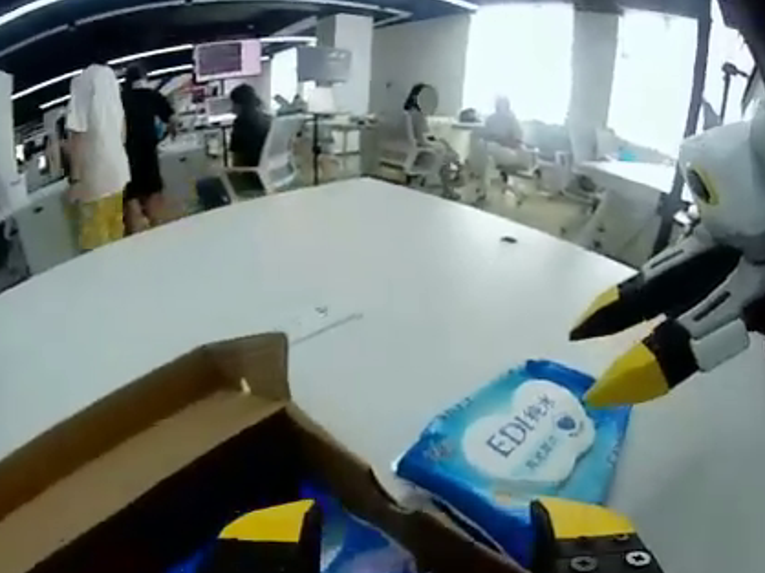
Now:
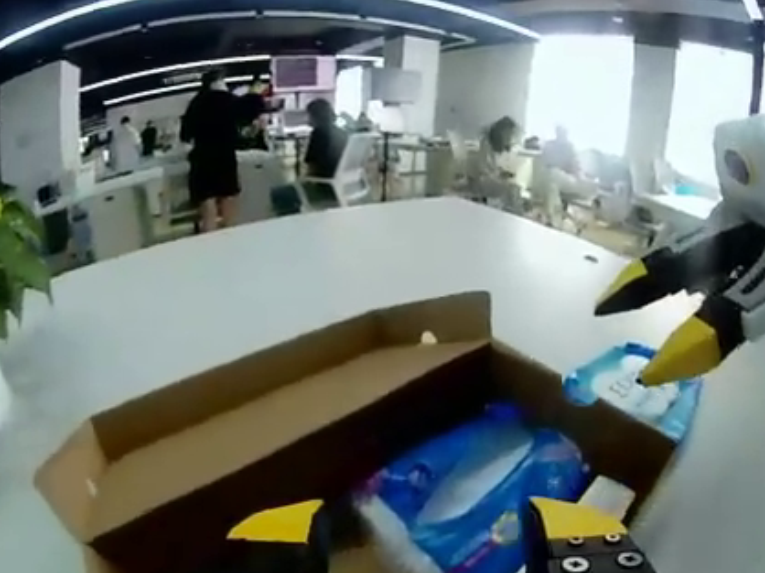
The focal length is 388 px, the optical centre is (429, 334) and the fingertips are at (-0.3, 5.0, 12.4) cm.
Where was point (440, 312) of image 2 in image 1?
[250, 353]
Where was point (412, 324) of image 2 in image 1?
[236, 367]
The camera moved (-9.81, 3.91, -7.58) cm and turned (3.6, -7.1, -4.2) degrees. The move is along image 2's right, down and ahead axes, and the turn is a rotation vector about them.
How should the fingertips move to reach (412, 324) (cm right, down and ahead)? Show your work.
Same point in image 1: (236, 367)
Lens distortion: too large to triangulate
Depth by eye ≈ 35.5 cm
Right of the camera = (x - centre x) × depth / focal length = (412 - 429) × 35.5 / 388 = -1.6 cm
Down from the camera = (y - centre y) × depth / focal length = (324 - 334) × 35.5 / 388 = -0.9 cm
Offset = (right, down, depth) - fingertips = (-1.6, -0.9, 35.5) - (-0.3, 5.0, 12.4) = (-1.3, -5.9, 23.1) cm
Is that point where the fingertips would close? no
